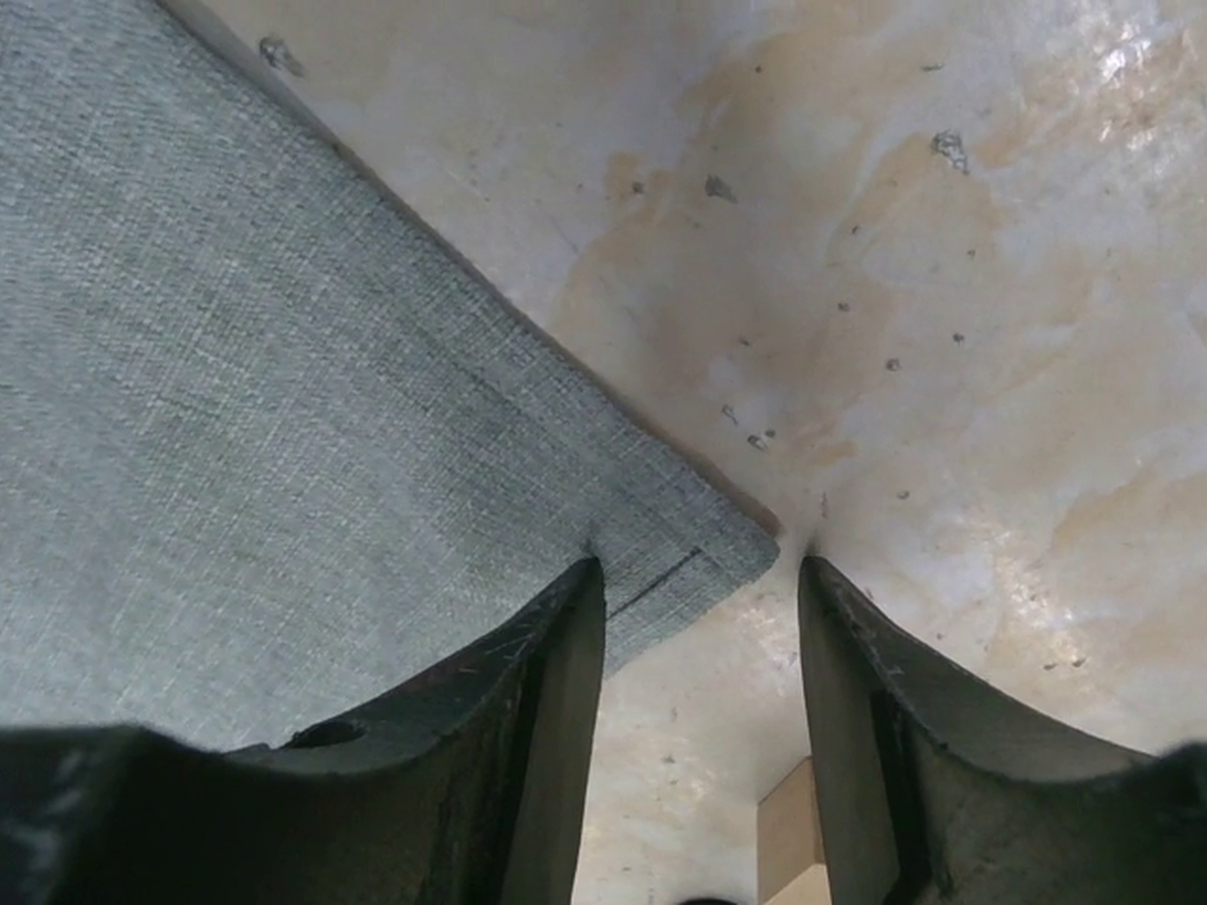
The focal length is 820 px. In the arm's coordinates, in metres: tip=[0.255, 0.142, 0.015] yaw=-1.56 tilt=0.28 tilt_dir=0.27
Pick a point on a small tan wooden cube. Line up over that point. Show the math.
Small tan wooden cube: pixel (791, 868)
Where the gripper would land: (701, 567)
Gap right in the picture ≈ 0.021 m
Gap up in the picture ≈ -0.071 m
Picture right, in the arm's axes = (cos(yaw), sin(yaw)) = (cos(-1.56), sin(-1.56)) = (0.011, -1.000)
Picture up, in the arm's axes = (-sin(yaw), cos(yaw)) = (1.000, 0.011)
Move = gap right * picture right + gap up * picture up = 0.021 * (0.011, -1.000) + (-0.071) * (1.000, 0.011) = (-0.071, -0.022) m
New position = tip + move = (0.255, 0.142) + (-0.071, -0.022) = (0.184, 0.120) m
Distance to move = sqrt((-0.071)^2 + (-0.022)^2) = 0.074 m
Lined up before the move (within 0.02 m)? 0.074 >= 0.02, so no
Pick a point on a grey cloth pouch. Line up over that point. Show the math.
Grey cloth pouch: pixel (274, 460)
Where the gripper would land: (701, 567)
Gap right in the picture ≈ -0.073 m
Gap up in the picture ≈ 0.021 m
Picture right, in the arm's axes = (cos(yaw), sin(yaw)) = (cos(-1.56), sin(-1.56)) = (0.011, -1.000)
Picture up, in the arm's axes = (-sin(yaw), cos(yaw)) = (1.000, 0.011)
Move = gap right * picture right + gap up * picture up = -0.073 * (0.011, -1.000) + 0.021 * (1.000, 0.011) = (0.020, 0.073) m
New position = tip + move = (0.255, 0.142) + (0.020, 0.073) = (0.275, 0.215) m
Distance to move = sqrt(0.020^2 + 0.073^2) = 0.076 m
Lined up before the move (within 0.02 m)? 0.076 >= 0.02, so no
